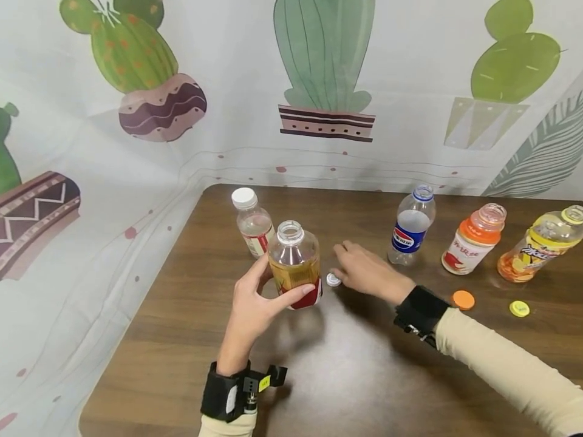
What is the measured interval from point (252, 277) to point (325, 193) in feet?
1.387

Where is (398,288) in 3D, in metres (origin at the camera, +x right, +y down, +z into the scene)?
(0.154, 0.113, 0.405)

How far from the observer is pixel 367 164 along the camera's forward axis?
2.135 ft

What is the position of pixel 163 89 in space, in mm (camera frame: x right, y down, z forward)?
(-215, -246, 536)

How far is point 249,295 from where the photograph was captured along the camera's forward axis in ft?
1.259

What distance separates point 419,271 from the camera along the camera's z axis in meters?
0.574

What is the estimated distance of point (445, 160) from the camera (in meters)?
0.594

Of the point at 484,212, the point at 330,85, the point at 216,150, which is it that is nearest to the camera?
the point at 484,212

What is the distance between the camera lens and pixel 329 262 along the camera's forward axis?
61.3cm

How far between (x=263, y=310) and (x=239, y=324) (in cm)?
3.4

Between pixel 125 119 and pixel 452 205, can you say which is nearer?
pixel 125 119

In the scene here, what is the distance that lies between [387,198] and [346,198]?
10.3 cm

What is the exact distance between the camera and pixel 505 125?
0.492m

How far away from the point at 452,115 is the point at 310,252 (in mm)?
402

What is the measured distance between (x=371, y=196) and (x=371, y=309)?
1.044 ft

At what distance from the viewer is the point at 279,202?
768mm

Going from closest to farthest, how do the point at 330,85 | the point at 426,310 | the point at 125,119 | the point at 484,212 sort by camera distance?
1. the point at 426,310
2. the point at 484,212
3. the point at 330,85
4. the point at 125,119

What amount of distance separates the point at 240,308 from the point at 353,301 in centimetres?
26.2

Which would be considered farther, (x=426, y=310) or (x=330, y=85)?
(x=330, y=85)

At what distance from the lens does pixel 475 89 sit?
0.452 metres

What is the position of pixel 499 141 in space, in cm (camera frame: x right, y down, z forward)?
(41.2, -17.1, 52.6)

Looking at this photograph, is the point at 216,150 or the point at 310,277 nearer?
the point at 310,277

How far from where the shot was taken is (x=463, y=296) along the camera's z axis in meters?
0.508
